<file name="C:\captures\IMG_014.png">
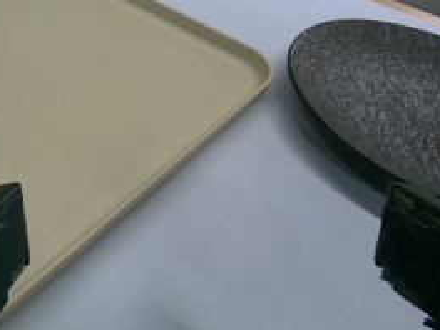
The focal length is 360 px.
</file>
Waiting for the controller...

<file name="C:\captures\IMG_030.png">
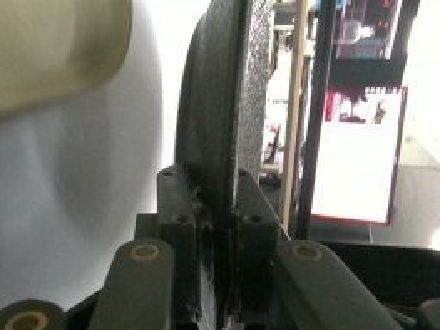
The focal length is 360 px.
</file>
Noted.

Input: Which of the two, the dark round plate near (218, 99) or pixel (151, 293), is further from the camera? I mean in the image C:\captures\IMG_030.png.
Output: dark round plate near (218, 99)
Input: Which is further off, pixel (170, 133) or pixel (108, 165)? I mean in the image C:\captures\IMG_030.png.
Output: pixel (170, 133)
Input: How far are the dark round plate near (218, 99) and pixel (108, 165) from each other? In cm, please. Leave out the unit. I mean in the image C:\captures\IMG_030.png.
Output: 10.4
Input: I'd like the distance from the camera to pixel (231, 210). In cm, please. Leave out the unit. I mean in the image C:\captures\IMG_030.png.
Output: 8.5
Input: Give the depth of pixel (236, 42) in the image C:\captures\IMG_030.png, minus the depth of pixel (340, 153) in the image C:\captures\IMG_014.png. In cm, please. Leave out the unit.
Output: -15.0
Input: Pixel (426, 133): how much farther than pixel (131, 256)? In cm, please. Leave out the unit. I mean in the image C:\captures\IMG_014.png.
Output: 10.7
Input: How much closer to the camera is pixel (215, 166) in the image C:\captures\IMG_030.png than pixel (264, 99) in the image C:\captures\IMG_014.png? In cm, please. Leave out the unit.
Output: 17.2
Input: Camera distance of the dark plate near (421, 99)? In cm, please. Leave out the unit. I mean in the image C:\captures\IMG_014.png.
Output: 29.1
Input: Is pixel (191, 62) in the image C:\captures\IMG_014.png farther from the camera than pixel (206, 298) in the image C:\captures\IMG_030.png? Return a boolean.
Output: true
